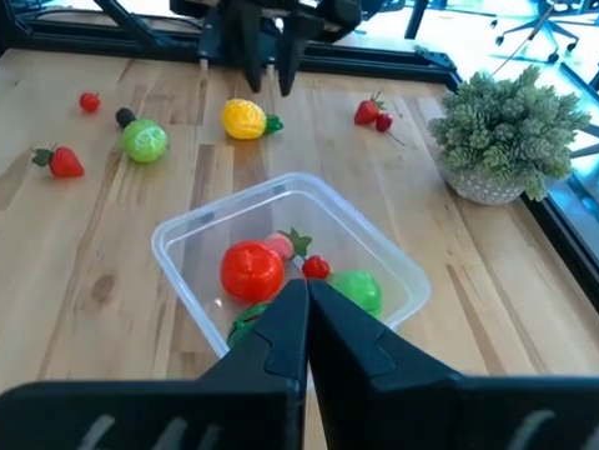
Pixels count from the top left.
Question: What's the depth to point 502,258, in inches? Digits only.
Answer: 18.1

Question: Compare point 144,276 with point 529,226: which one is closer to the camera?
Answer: point 144,276

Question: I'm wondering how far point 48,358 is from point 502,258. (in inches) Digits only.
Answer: 17.8

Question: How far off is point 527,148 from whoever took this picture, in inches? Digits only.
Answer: 16.7

